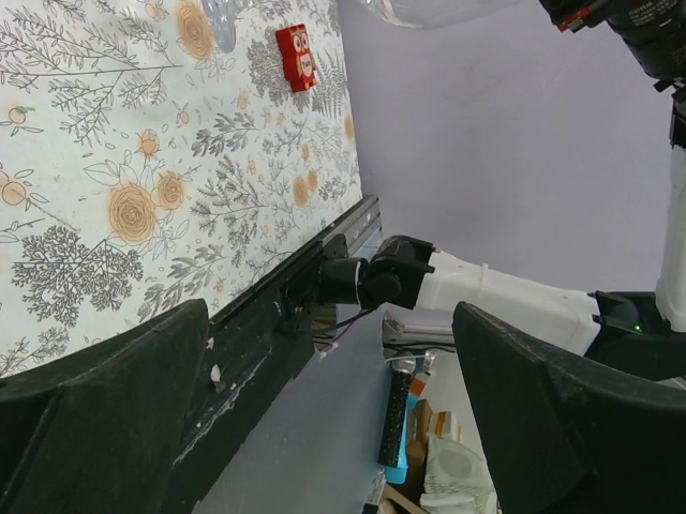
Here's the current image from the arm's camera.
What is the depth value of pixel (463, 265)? ~500 millimeters
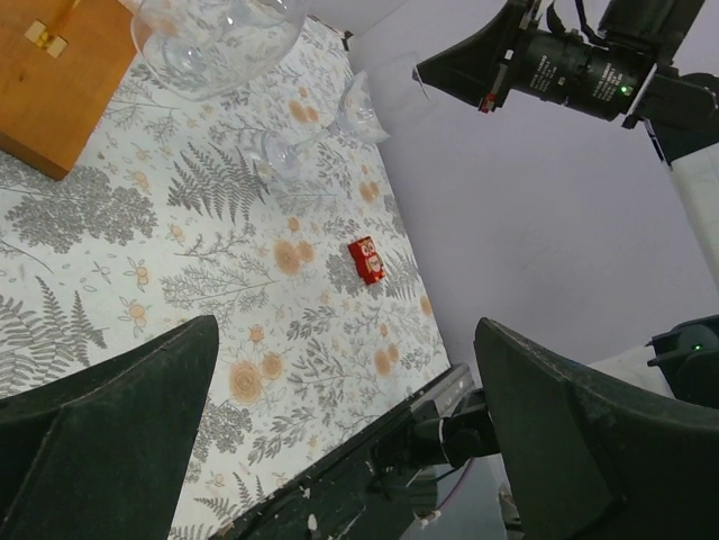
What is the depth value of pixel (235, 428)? ~414 millimeters
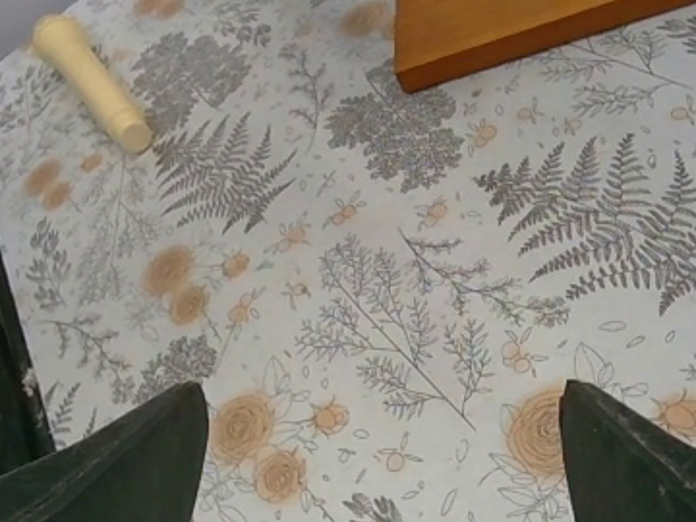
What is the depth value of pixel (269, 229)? ~493 millimeters
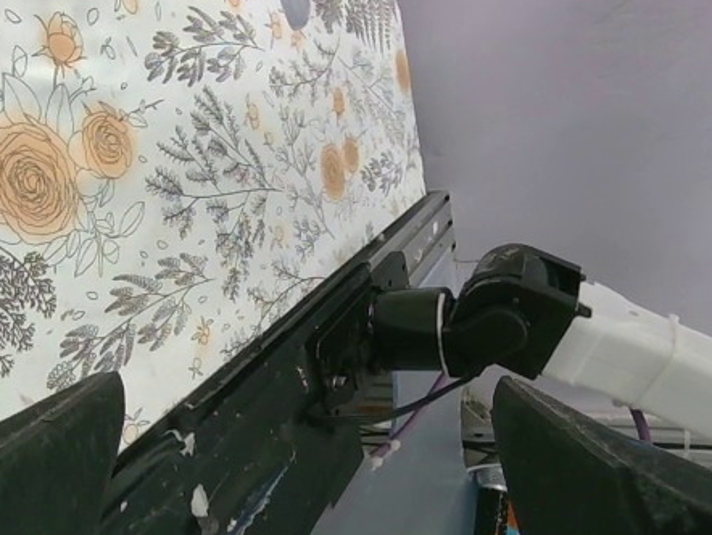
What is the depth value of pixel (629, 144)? ~646 millimeters
